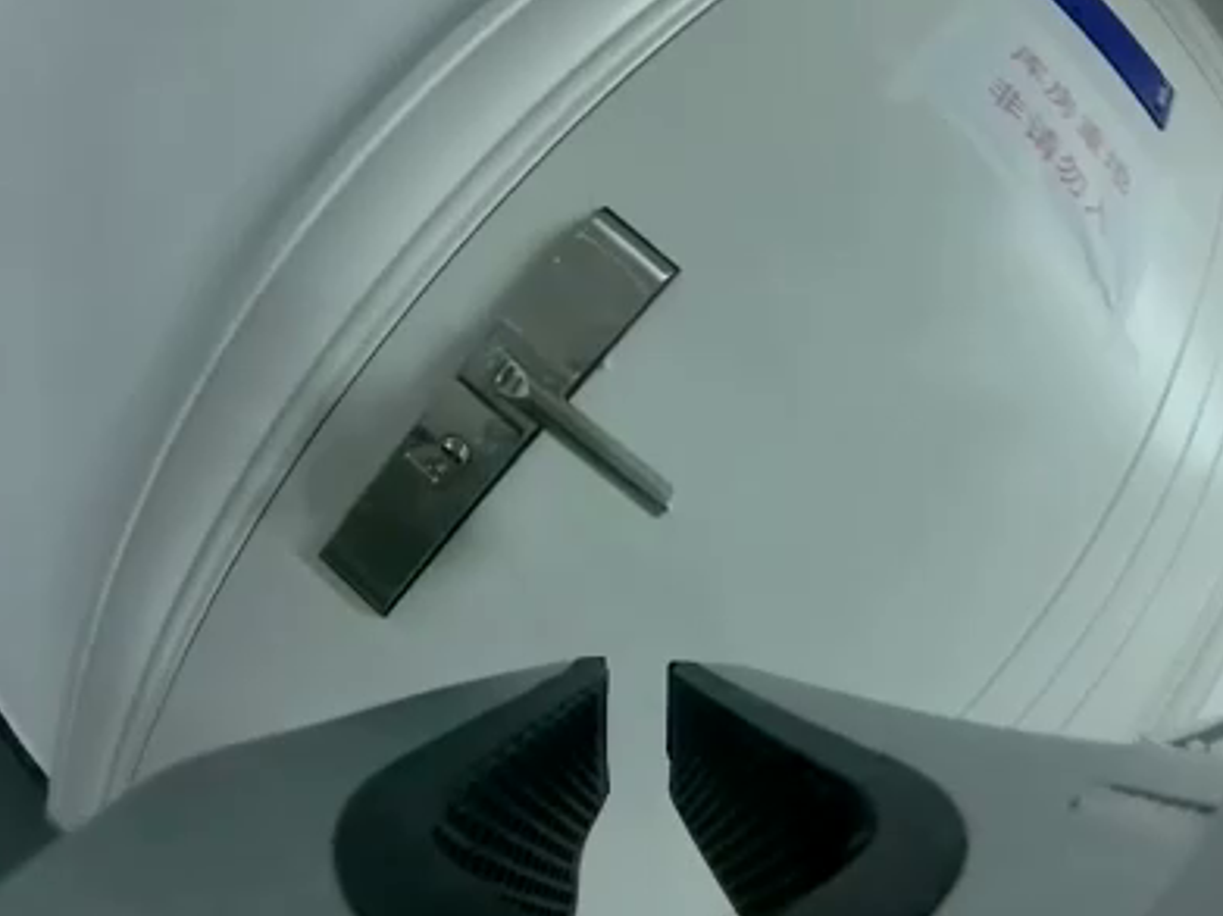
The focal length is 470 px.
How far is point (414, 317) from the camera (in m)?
0.260
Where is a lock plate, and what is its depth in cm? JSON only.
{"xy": [605, 273], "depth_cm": 26.0}
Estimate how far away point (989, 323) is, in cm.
26.6
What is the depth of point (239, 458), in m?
0.255
